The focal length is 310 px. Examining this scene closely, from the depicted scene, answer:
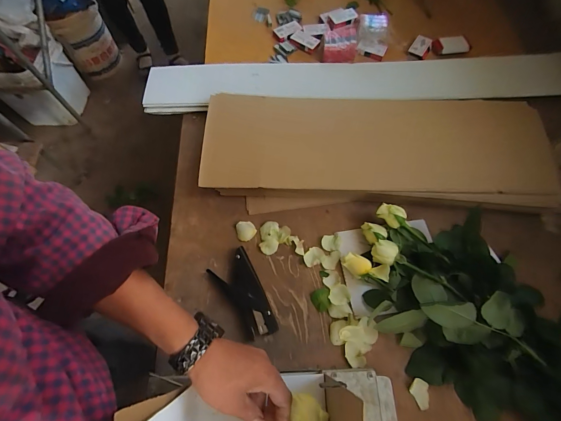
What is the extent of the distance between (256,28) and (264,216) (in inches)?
21.52

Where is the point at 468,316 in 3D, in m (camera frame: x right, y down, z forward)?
(0.263, 0.148, 0.427)

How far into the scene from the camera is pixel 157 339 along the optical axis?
1.038 feet

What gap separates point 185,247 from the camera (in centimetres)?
56.2

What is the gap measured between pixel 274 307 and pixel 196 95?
0.532 m

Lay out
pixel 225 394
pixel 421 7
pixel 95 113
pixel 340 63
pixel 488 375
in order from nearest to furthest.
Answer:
pixel 225 394 → pixel 488 375 → pixel 340 63 → pixel 421 7 → pixel 95 113

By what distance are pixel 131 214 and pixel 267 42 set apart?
64.0 centimetres

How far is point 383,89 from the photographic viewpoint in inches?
29.03

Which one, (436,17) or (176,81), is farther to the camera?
(436,17)

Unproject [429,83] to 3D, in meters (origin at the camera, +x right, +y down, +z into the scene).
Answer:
(0.363, -0.309, 0.745)

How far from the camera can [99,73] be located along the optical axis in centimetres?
159.1

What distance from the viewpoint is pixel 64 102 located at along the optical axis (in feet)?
4.447

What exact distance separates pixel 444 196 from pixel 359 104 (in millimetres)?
245

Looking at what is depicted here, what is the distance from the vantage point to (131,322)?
31.8 cm

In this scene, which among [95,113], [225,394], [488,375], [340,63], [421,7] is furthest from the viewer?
[95,113]

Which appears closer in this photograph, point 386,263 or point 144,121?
point 386,263

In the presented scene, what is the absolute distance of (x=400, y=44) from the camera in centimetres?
73.0

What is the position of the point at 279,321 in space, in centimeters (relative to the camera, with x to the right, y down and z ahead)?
(-0.1, 18.5, 50.9)

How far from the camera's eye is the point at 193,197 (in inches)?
23.81

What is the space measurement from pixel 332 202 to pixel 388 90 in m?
0.352

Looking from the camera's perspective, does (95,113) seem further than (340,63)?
Yes

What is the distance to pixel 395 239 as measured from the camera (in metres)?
0.532

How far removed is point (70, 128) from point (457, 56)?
161.8cm
